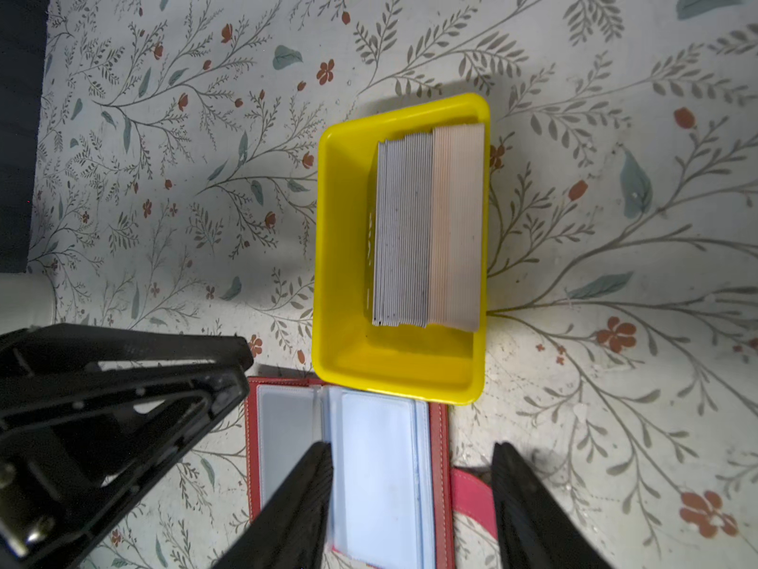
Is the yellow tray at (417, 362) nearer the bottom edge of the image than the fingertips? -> No.
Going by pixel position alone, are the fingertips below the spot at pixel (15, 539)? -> No.
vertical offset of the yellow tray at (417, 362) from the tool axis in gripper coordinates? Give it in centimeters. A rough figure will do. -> The gripper should go 3 cm down.
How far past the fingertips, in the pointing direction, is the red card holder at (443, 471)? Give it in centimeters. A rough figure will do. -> Roughly 5 cm ahead of the tips.
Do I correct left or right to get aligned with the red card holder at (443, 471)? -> Right for the red card holder at (443, 471).
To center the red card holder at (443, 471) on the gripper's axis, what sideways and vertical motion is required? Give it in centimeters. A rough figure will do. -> Move 1 cm right and 8 cm down.
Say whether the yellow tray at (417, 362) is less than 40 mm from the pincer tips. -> No
